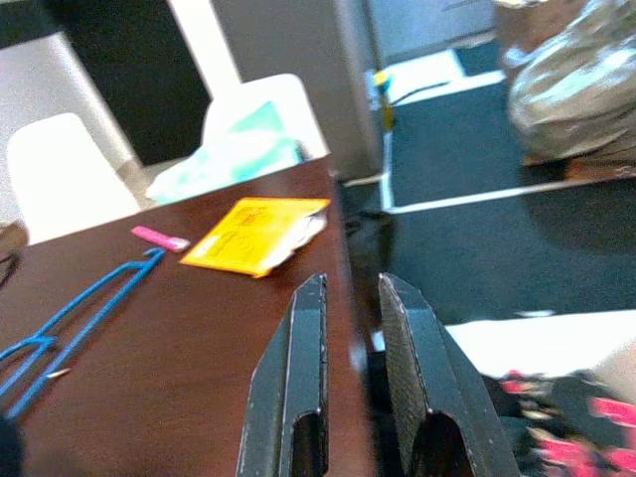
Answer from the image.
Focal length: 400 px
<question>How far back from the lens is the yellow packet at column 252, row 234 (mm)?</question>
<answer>460 millimetres.</answer>
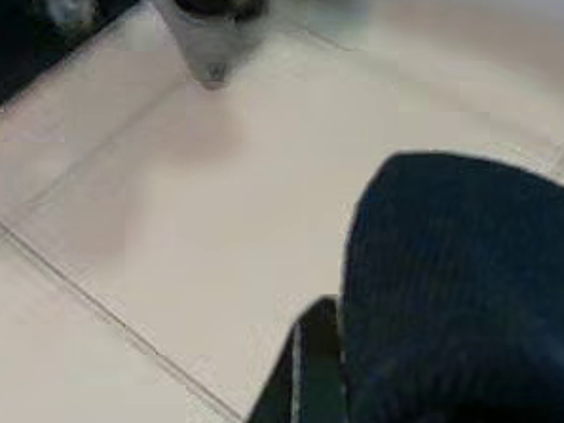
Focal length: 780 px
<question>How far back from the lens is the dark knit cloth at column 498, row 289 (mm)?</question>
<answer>77 millimetres.</answer>
